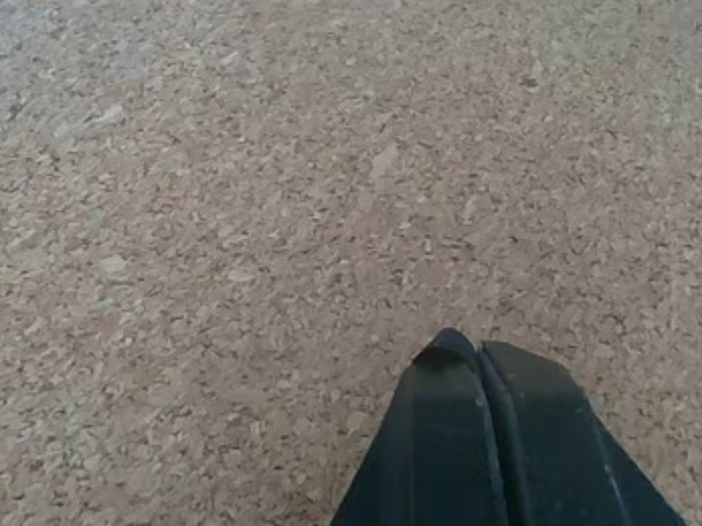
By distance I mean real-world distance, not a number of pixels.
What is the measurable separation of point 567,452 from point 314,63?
99 mm

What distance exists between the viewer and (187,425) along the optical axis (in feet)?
0.330

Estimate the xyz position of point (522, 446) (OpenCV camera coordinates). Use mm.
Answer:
(16, 17, 74)

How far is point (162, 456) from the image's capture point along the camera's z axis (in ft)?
0.322

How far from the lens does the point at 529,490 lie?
67 mm

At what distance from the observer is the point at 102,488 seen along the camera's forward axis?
9.6 centimetres

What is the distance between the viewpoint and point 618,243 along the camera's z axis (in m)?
0.119

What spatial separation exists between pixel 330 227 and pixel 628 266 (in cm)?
4.5

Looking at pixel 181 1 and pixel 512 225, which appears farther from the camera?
pixel 181 1

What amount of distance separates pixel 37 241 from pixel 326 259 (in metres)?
0.043

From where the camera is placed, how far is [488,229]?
0.121 meters

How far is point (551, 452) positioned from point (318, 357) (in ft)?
0.137

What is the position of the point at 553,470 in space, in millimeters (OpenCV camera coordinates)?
(18, 19, 70)

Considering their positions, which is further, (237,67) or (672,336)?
(237,67)

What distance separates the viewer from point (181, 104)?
5.62 inches

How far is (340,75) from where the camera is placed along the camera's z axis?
0.147 m

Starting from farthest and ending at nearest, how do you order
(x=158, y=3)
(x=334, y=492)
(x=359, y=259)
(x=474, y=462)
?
1. (x=158, y=3)
2. (x=359, y=259)
3. (x=334, y=492)
4. (x=474, y=462)

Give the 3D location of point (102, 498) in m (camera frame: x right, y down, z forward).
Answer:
(-0.029, 0.028, 0.095)

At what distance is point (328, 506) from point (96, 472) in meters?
0.029

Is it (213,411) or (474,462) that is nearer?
(474,462)

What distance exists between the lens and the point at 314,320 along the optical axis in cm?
11.1

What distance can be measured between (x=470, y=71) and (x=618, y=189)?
0.038m

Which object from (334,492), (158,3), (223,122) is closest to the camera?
(334,492)
